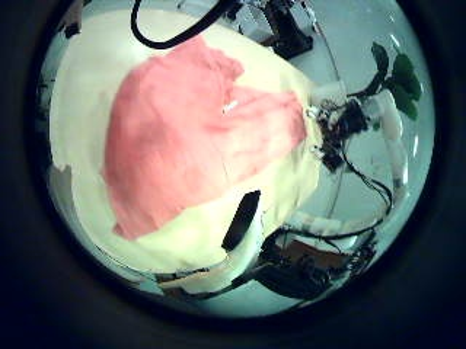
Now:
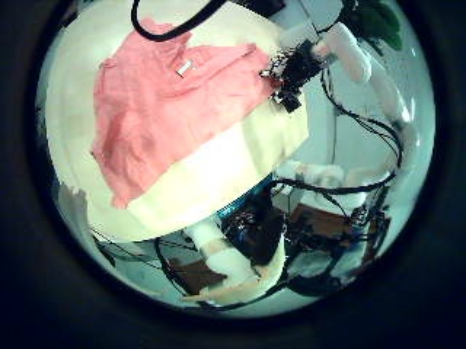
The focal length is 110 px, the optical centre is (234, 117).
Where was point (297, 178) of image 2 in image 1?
[304, 228]
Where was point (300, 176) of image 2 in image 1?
[307, 227]
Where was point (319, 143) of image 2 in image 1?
[324, 187]
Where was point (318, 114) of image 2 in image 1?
hidden
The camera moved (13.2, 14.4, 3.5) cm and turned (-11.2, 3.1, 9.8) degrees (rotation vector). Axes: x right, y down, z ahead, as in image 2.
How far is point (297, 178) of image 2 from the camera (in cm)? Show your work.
Match in image 1: (304, 228)
Lens distortion: too large to triangulate
Estimated depth ≈ 39.9 cm
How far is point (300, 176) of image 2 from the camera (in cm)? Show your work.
Match in image 1: (307, 227)
Lens distortion: too large to triangulate
Estimated depth ≈ 38.9 cm
